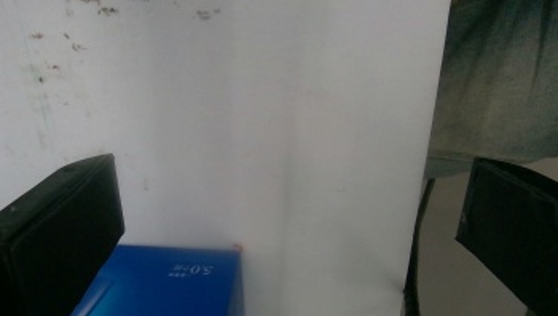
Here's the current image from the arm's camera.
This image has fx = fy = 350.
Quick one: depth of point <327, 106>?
About 0.254m.
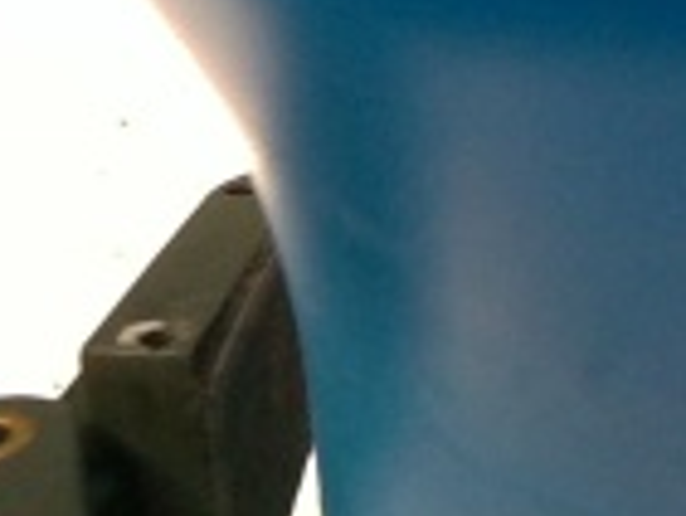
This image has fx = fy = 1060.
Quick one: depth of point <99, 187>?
About 0.234m.
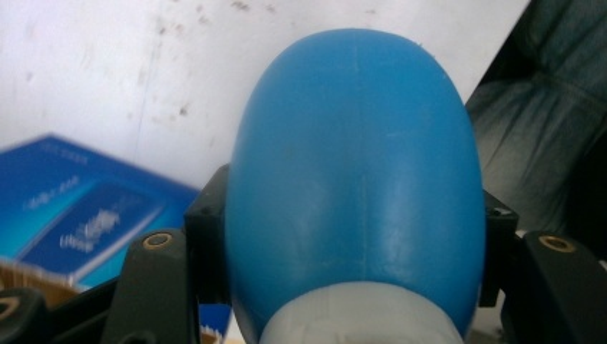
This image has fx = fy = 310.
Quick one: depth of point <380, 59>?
About 0.078m.
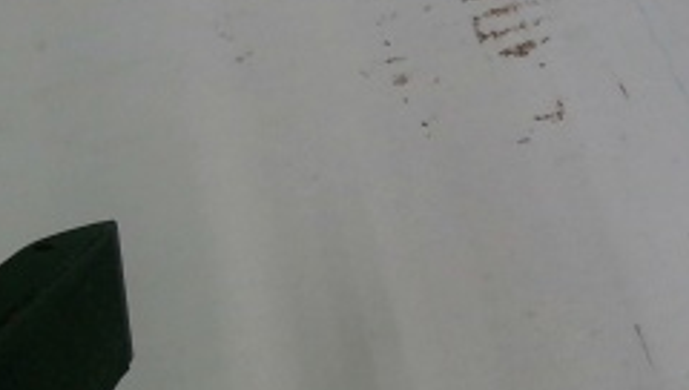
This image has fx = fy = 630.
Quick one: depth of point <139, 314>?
About 0.230m.
